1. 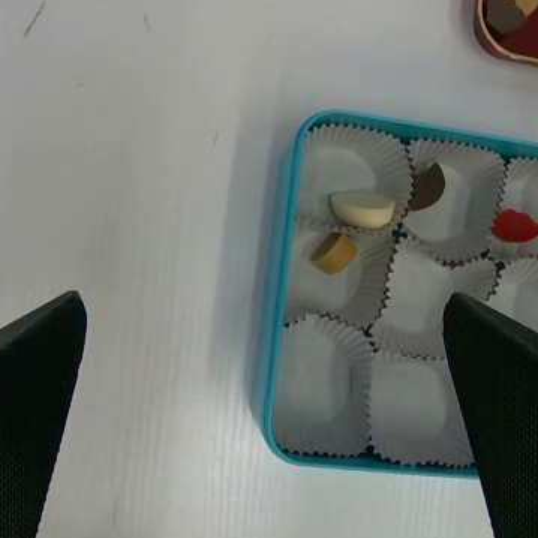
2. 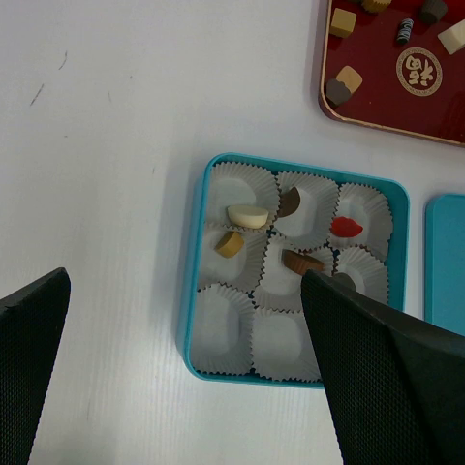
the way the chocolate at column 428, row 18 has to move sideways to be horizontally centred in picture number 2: left.
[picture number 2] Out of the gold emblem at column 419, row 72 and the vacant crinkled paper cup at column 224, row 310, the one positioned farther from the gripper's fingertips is the gold emblem.
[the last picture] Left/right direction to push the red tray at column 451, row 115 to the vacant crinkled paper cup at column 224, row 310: left.
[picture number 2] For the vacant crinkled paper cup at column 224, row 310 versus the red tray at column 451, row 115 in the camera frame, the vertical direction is down.
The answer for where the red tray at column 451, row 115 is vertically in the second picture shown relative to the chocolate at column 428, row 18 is down.
